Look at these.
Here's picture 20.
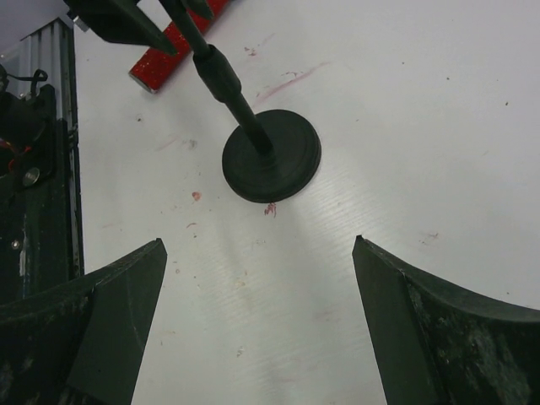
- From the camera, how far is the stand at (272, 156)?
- 346 mm.
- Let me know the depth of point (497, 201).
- 277 mm.
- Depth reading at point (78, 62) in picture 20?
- 564 mm.
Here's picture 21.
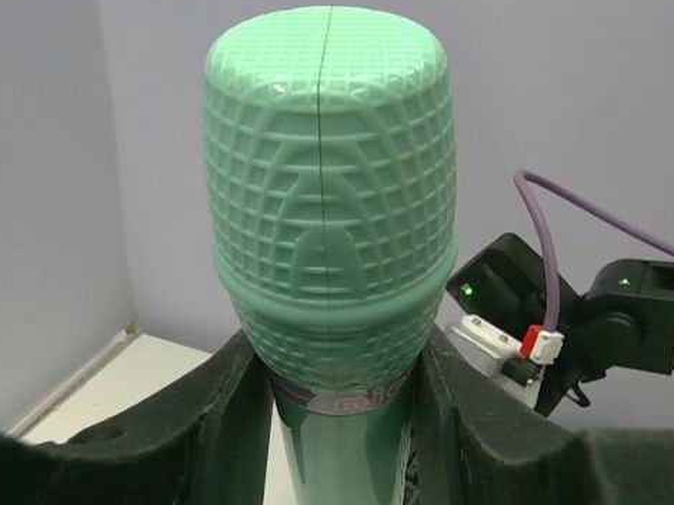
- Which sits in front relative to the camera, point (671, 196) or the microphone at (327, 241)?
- The microphone at (327, 241).
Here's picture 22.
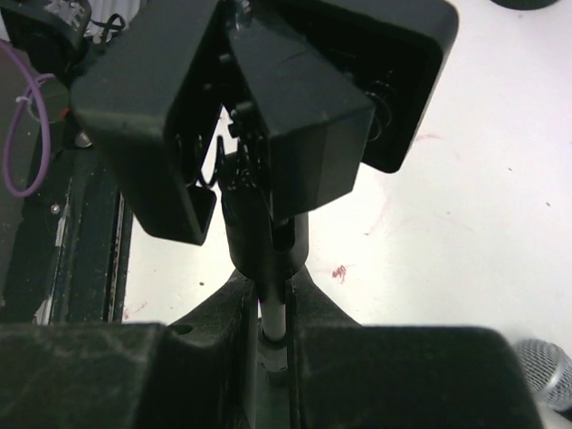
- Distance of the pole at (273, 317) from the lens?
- 123 mm.
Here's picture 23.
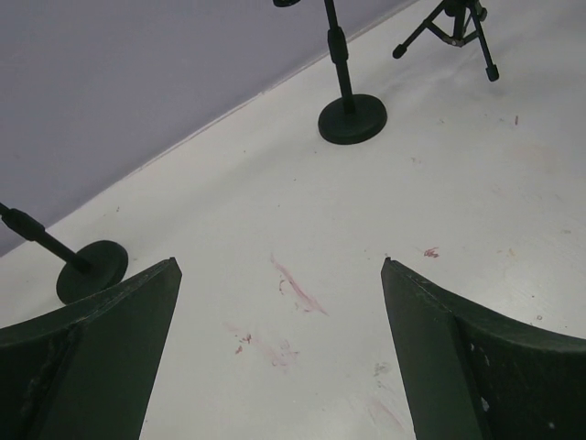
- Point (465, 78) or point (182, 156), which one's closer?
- Point (465, 78).
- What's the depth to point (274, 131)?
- 622 mm.
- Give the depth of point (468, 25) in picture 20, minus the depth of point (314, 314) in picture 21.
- 258 mm.
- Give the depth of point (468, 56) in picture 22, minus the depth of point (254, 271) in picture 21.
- 346 mm.
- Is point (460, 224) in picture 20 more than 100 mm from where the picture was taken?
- Yes.
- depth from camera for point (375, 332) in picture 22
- 33 mm.
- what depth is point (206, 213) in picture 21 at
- 790 mm.
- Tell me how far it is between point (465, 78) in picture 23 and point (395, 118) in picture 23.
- 136 mm.
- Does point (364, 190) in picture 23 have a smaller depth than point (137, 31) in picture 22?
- No.
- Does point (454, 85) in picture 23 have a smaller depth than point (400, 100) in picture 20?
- No.
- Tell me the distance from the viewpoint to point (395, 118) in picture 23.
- 558 mm.
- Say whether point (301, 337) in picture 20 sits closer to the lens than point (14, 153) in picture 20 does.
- Yes.
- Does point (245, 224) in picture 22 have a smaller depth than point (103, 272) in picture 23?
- Yes.
